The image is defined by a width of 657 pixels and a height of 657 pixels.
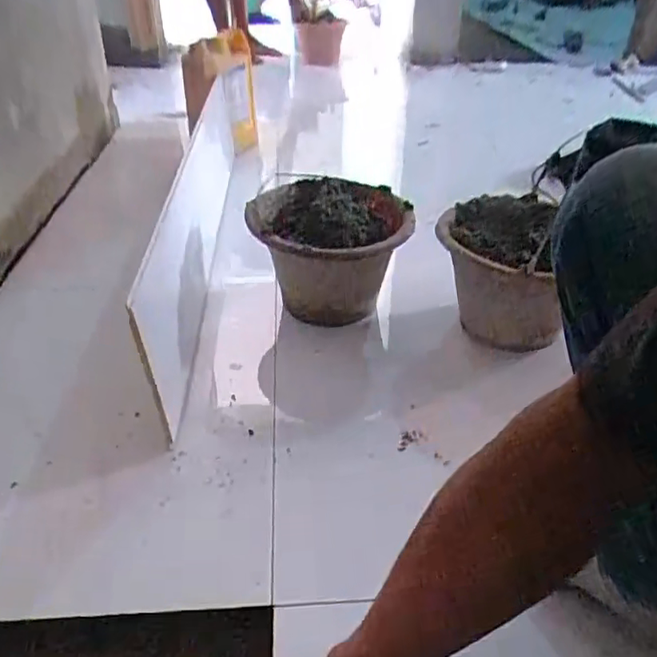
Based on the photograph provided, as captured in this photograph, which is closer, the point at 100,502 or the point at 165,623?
the point at 165,623

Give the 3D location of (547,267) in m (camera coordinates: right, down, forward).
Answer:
(0.291, -0.081, 0.799)

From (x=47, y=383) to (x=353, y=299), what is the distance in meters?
1.30

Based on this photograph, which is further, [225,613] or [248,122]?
[248,122]

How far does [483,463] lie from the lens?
0.37 metres

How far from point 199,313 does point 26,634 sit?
1.977 feet

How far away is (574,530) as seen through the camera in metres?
0.37

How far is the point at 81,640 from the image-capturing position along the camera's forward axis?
1.868 ft

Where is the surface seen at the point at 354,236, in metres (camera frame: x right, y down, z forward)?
(0.043, -0.154, 1.006)

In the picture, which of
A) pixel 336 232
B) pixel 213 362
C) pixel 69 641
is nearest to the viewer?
pixel 69 641

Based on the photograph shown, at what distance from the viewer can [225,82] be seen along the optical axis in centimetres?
169.7

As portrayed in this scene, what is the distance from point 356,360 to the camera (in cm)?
104.2

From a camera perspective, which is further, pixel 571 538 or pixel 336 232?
pixel 336 232

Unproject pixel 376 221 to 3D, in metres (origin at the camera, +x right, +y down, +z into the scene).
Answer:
(0.081, -0.180, 1.014)

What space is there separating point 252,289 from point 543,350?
499 millimetres

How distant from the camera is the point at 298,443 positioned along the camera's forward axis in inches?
30.01

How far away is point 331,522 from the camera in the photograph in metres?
0.72

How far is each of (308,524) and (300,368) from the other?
34.2 centimetres

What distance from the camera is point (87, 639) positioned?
570mm

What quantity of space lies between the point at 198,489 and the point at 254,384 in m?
0.55

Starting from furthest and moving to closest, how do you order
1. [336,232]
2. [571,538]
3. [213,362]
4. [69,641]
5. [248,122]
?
[248,122], [213,362], [336,232], [69,641], [571,538]

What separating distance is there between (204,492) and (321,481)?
5.50 inches

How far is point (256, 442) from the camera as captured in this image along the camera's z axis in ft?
2.50
